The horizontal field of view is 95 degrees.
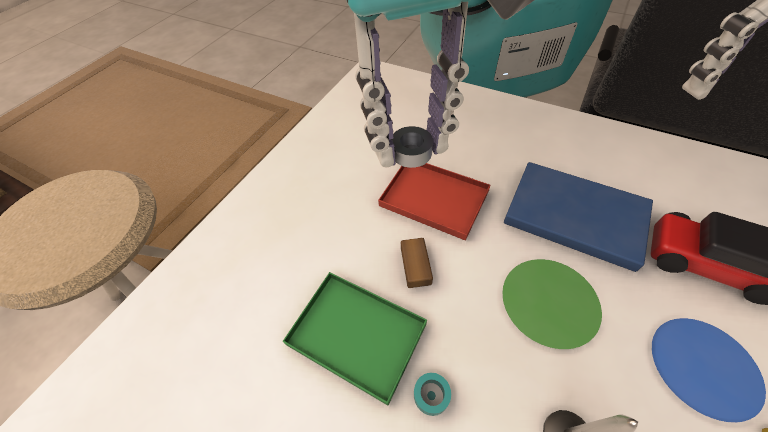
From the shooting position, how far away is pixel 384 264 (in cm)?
49.7

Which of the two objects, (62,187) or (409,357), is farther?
(62,187)

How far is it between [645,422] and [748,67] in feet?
2.620

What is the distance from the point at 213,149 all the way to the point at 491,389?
5.762 ft

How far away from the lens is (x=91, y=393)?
0.418 m

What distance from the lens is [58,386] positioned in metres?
0.425

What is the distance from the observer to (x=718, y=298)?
0.445m

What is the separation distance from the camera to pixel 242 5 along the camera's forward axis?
272.6 centimetres

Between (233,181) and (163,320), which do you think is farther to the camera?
(233,181)

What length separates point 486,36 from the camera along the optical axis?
29.03 inches

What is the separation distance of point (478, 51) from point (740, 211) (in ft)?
1.742

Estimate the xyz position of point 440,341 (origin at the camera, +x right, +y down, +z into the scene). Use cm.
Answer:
(6.9, 15.3, 43.2)

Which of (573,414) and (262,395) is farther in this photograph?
(262,395)

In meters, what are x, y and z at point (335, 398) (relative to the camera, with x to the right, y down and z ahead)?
(-0.055, 0.207, 0.402)

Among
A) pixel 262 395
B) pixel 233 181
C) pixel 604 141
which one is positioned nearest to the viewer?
pixel 262 395

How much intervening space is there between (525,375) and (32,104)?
9.501ft

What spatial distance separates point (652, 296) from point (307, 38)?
2.481m

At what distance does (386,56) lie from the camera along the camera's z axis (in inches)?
86.87

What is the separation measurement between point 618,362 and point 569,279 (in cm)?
10.7

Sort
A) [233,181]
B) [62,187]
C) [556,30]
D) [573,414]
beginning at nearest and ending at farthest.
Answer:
[573,414], [556,30], [62,187], [233,181]

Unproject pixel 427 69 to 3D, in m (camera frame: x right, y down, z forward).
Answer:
(0.258, -0.869, 2.102)

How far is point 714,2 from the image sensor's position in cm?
68.7

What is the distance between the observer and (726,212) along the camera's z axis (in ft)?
1.699
